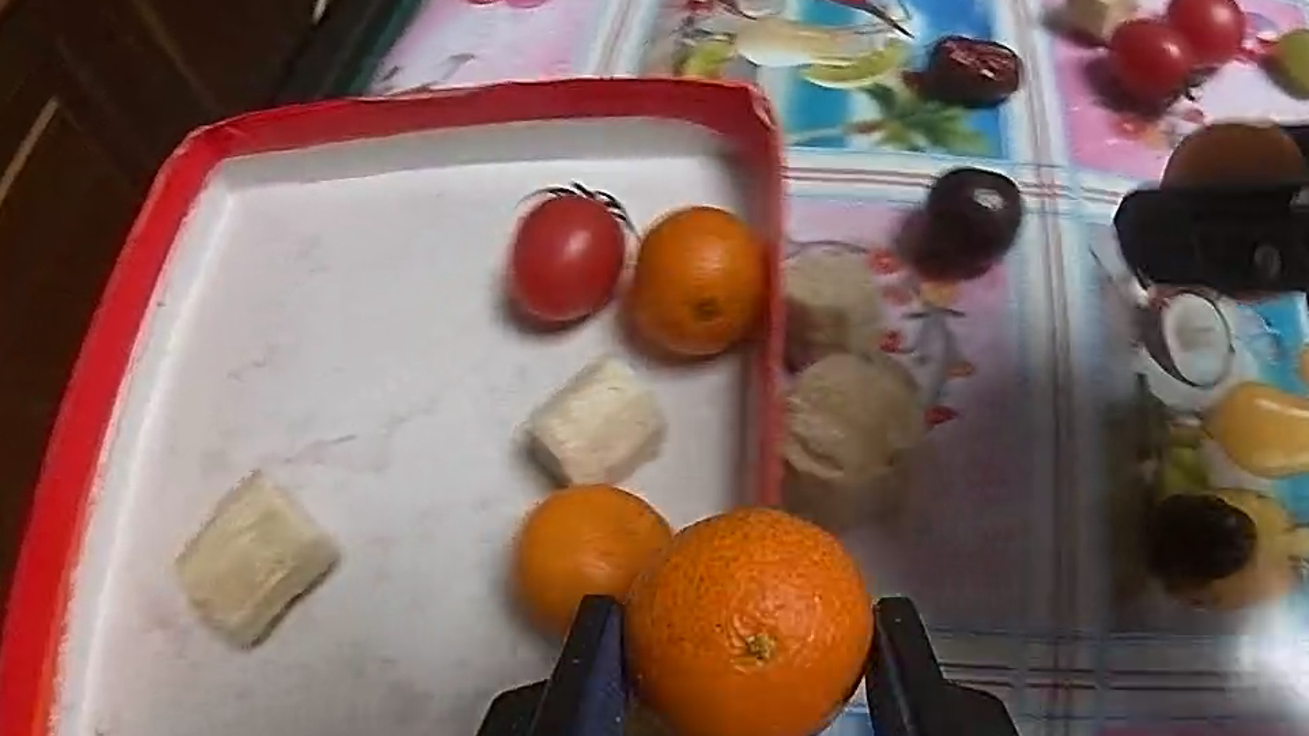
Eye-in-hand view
- Does a band rising from the image's bottom edge touch the orange at (753,614) before it touches the red tomato at (570,240)?
- yes
- Does the red tomato at (570,240) fall short of being as close to the camera as the orange at (753,614)?
- yes
- Pulling the tray at (306,320) toward the side edge of the photo it's farthest from: left or right?
- right
- Viewed in portrait after a clockwise quarter-turn, does the tray at (306,320) lie toward the top or bottom?
- top
